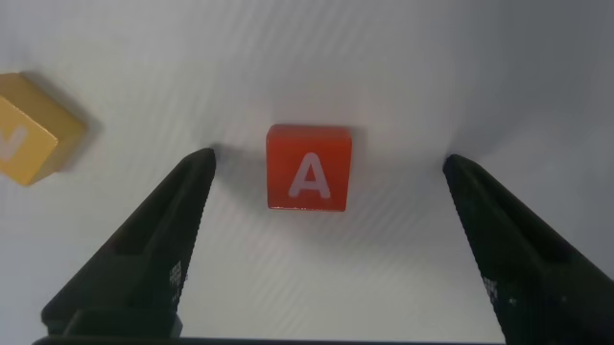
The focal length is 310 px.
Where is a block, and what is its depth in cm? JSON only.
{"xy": [308, 149], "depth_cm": 11.0}
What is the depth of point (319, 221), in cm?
14.1
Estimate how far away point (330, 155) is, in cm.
11.1
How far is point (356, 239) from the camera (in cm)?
14.4
